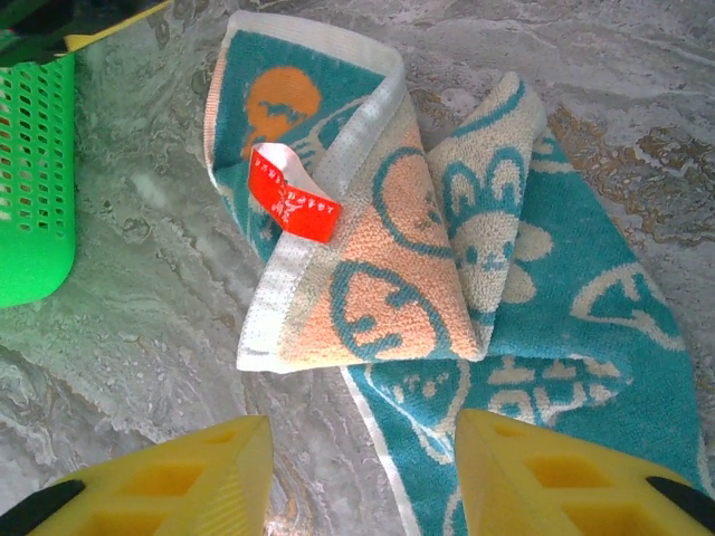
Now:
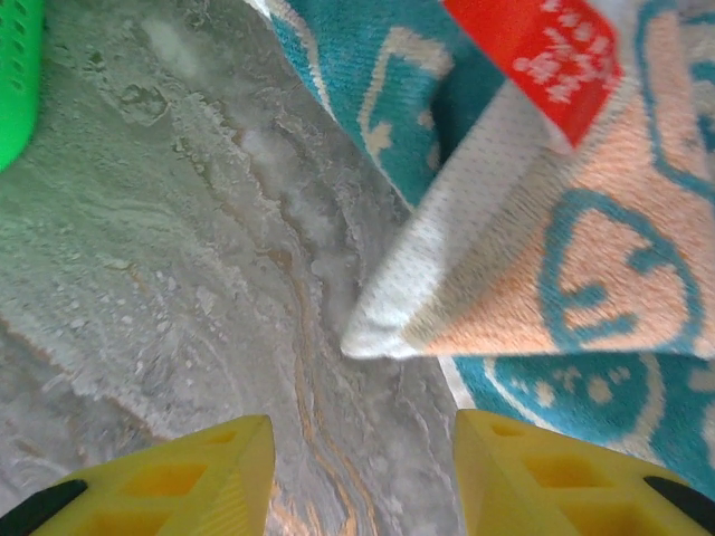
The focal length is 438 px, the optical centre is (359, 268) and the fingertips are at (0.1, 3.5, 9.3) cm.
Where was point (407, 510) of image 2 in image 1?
[326, 489]
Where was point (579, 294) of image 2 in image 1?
[357, 323]
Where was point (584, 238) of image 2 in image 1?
[355, 289]
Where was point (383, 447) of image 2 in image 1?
[306, 444]
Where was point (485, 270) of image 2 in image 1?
[302, 313]
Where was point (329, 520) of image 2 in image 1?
[277, 502]
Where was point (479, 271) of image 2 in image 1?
[299, 314]
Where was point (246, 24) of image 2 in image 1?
[190, 167]
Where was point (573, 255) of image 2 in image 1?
[350, 300]
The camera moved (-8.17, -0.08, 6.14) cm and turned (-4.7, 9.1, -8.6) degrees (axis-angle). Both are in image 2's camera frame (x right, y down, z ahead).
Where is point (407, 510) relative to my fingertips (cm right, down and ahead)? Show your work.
In image 1: (326, 489)
Lens distortion: small
With the camera's turn undone = (326, 489) rotated by (4.7, -9.1, 8.6) degrees = (227, 439)
Parallax in x = 227 - 407 = -180 px
Pixels from centre = 227 - 359 = -132 px
Depth = (focal length * move right - pixels from centre * move ahead) / parallax = (438 * (-8.17) - (-132) * 6.14) / (-180) = (-3578.46 - (-810.48)) / (-180) = -2767.98 / (-180) = 15.4 cm
Right of the camera = (x - centre x) * depth / focal length = (407 - 359) * 15.4 / 438 = 1.7 cm
Down from the camera = (y - centre y) * depth / focal length = (510 - 268) * 15.4 / 438 = 8.5 cm
Offset = (right, down, depth) - fingertips = (1.7, 8.5, 15.4) - (0.1, 3.5, 9.3) = (1.6, 5.0, 6.1) cm
Is that point where the fingertips would close? no
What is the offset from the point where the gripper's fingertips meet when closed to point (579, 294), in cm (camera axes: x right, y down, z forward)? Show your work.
In image 1: (357, 323)
Lens distortion: small
With the camera's turn undone = (357, 323) rotated by (4.7, -9.1, 8.6) degrees = (282, 281)
Parallax in x = 282 - 579 = -297 px
Pixels from centre = 282 - 359 = -77 px
Depth = (focal length * move right - pixels from centre * move ahead) / parallax = (438 * (-8.17) - (-77) * 6.14) / (-297) = (-3578.46 - (-472.78)) / (-297) = -3105.68 / (-297) = 10.5 cm
Right of the camera = (x - centre x) * depth / focal length = (579 - 359) * 10.5 / 438 = 5.3 cm
Down from the camera = (y - centre y) * depth / focal length = (294 - 268) * 10.5 / 438 = 0.6 cm
Offset = (right, down, depth) - fingertips = (5.3, 0.6, 10.5) - (0.1, 3.5, 9.3) = (5.2, -2.9, 1.2) cm
Is that point where the fingertips would close? no
